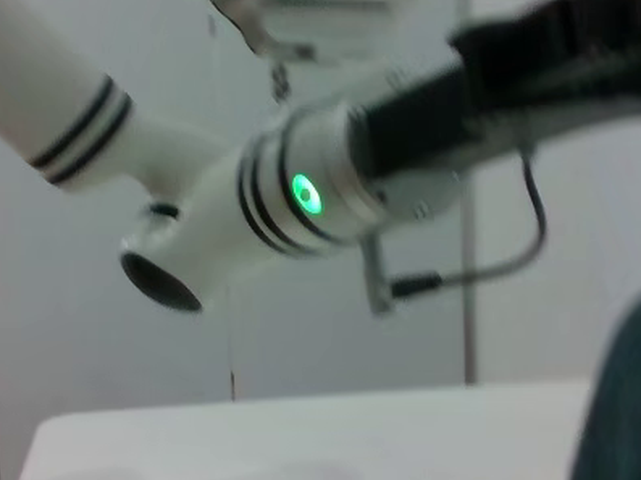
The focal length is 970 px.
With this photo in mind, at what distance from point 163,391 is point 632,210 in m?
0.68

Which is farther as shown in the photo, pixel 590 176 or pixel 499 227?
pixel 499 227

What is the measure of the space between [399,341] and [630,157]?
0.52 metres

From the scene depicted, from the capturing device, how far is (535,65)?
0.33 m

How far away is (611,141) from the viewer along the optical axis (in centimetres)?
94.6

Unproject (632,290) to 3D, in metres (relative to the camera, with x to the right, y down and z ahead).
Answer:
(0.294, 0.047, 0.939)

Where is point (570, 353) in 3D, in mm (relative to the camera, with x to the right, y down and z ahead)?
(273, 124, 1080)

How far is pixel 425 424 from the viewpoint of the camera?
2.280 ft

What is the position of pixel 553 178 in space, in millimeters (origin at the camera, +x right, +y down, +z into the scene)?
(254, -67, 1080)

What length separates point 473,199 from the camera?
1.33 m

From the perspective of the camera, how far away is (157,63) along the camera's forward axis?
125.4 centimetres

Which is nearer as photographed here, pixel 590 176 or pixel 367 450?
pixel 367 450

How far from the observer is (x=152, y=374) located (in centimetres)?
130.6

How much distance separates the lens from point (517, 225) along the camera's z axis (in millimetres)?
1190

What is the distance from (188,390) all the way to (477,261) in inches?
16.89

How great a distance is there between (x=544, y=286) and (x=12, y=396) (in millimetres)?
697

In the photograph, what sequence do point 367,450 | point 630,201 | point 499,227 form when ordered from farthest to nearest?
point 499,227
point 630,201
point 367,450

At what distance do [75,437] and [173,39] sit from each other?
720mm

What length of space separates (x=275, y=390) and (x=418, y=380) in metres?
0.20

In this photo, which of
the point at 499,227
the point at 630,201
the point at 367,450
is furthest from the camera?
the point at 499,227

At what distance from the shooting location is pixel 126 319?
1.29m

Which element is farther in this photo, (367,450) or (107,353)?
(107,353)

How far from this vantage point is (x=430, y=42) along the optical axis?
1.29m
